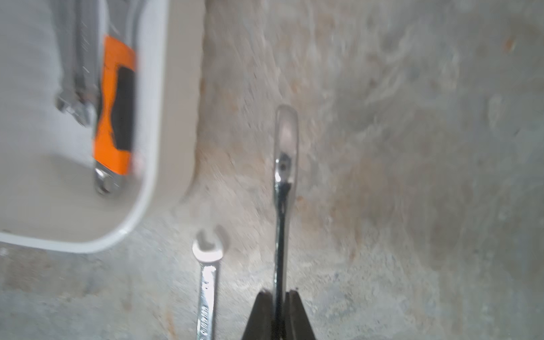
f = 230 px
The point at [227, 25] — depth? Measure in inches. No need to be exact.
That's 7in.
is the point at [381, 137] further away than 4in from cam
yes
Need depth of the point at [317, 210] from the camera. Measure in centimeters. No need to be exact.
Around 17cm.
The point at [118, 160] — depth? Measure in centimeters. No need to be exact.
It's roughly 19cm from the lens.
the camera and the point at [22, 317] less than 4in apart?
no
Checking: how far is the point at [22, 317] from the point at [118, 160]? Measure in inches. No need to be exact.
Roughly 7in in a straight line.
